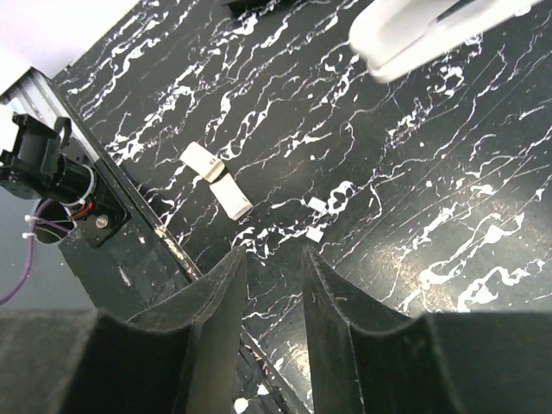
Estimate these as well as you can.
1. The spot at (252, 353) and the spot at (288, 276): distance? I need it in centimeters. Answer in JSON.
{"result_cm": 9.2}
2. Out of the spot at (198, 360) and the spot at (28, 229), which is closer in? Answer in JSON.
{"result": "spot at (198, 360)"}
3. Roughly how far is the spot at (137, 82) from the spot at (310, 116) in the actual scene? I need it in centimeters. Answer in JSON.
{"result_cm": 30.4}
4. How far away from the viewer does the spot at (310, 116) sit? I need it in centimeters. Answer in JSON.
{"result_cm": 43.7}
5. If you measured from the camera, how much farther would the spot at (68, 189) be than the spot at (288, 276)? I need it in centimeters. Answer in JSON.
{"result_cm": 7.0}
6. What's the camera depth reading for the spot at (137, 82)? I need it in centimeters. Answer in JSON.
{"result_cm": 54.7}
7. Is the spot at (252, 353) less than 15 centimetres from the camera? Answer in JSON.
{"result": false}
